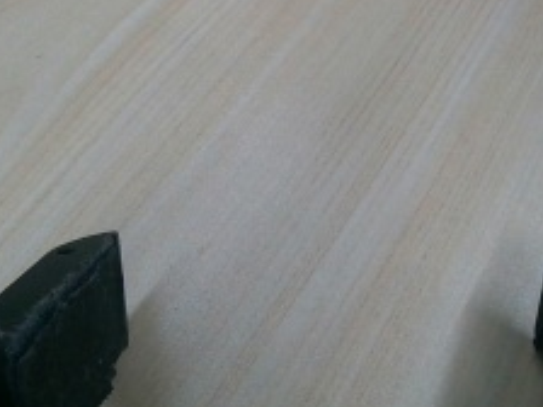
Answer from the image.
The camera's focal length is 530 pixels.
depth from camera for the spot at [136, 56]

approximately 5.6 inches

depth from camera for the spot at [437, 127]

approximately 5.0 inches

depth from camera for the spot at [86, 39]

approximately 5.7 inches

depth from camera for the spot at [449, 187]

approximately 4.7 inches

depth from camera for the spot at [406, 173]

approximately 4.8 inches

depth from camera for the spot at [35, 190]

approximately 4.8 inches

